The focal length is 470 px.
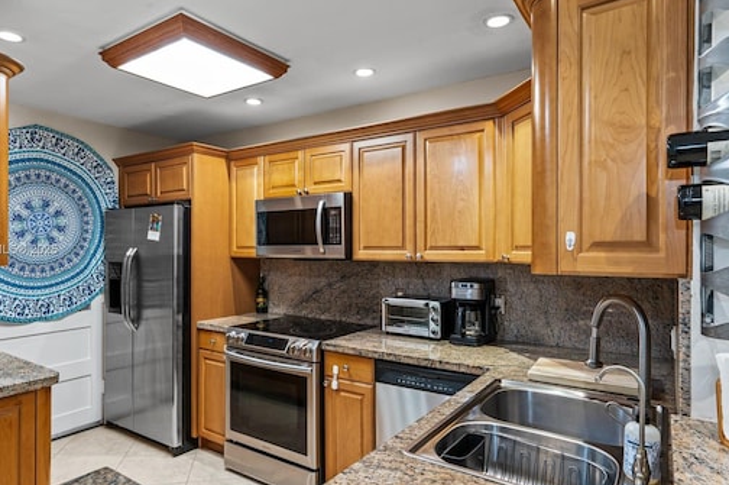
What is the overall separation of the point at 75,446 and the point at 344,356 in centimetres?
228

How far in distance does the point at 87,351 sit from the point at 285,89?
2592 millimetres

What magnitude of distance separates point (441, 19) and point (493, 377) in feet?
5.19

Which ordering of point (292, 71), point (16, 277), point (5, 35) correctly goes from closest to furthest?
point (5, 35)
point (292, 71)
point (16, 277)

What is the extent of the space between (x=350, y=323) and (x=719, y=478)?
2499 millimetres

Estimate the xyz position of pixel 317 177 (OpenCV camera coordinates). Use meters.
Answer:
(-0.33, -0.44, 3.20)

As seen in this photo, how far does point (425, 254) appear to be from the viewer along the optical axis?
279cm

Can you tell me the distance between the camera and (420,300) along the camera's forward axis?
279cm

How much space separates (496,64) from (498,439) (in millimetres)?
2048

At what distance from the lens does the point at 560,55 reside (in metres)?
1.62

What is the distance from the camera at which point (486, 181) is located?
260 cm

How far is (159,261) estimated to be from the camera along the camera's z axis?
3319 mm

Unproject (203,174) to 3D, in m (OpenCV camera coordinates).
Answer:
(-1.20, -0.50, 3.43)

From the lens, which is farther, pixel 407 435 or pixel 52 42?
pixel 52 42

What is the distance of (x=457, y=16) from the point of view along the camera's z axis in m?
2.14

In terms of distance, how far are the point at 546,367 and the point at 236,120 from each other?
2.93 meters

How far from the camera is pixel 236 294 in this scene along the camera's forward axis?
146 inches

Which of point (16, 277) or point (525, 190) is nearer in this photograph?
point (525, 190)

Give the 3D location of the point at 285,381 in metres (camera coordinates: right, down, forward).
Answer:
(-0.48, 0.84, 2.81)

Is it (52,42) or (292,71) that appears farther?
(292,71)

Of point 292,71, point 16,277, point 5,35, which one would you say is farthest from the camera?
point 16,277

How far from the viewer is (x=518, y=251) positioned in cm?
247

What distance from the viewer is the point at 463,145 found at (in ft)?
8.79
